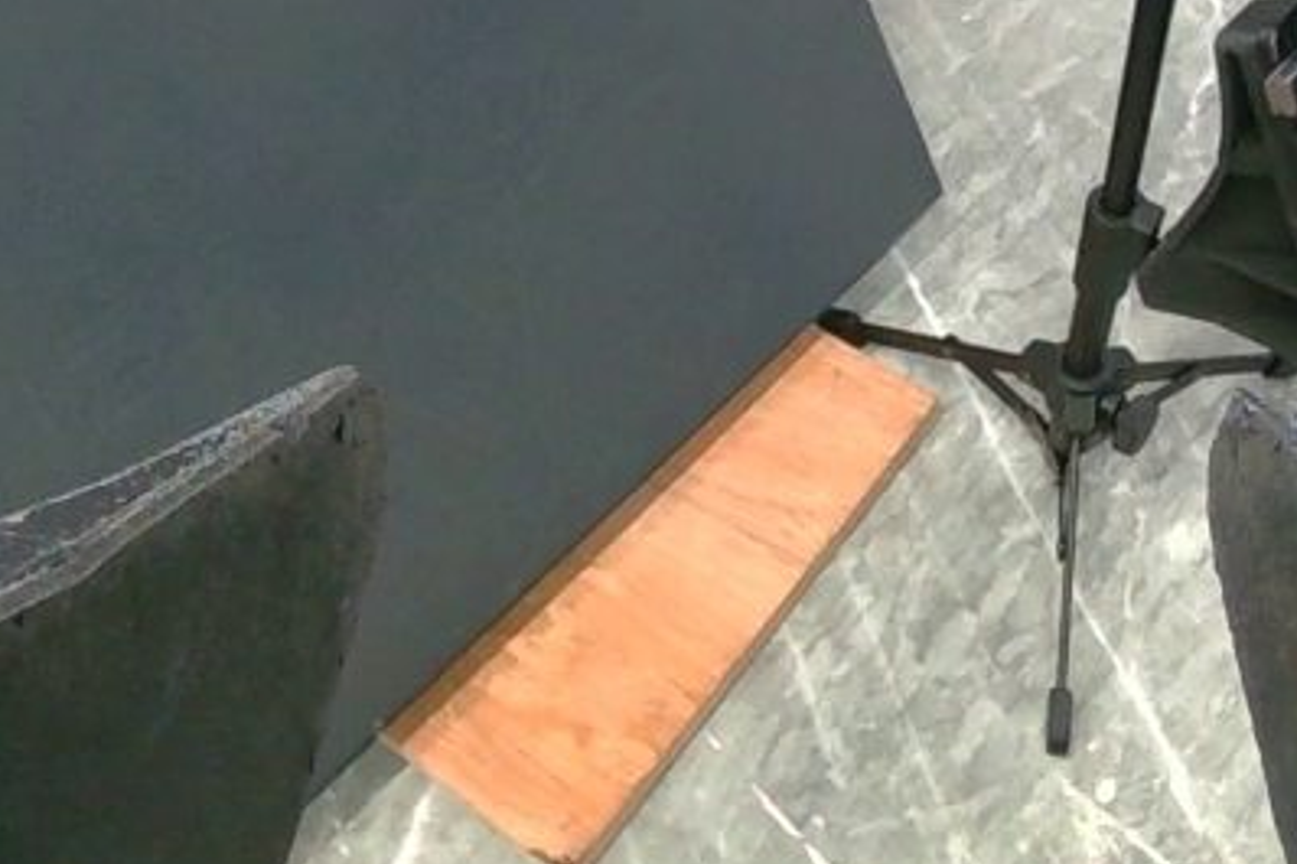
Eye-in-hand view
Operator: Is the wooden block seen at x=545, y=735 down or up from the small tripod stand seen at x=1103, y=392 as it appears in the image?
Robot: down
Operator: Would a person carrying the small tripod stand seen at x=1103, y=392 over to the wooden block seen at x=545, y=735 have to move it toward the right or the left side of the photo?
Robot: left
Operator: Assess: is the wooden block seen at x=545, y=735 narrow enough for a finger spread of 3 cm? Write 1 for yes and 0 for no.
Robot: 0
